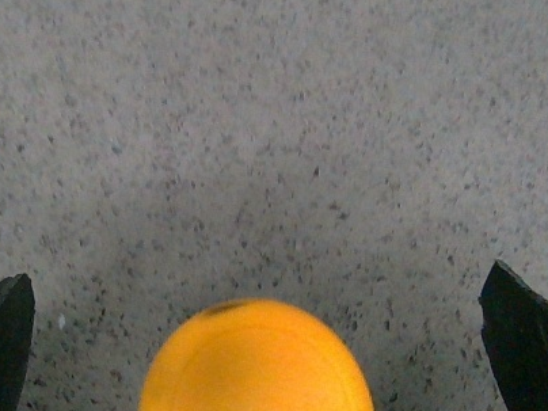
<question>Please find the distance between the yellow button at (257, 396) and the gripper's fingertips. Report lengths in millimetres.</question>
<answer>Approximately 25 millimeters.</answer>
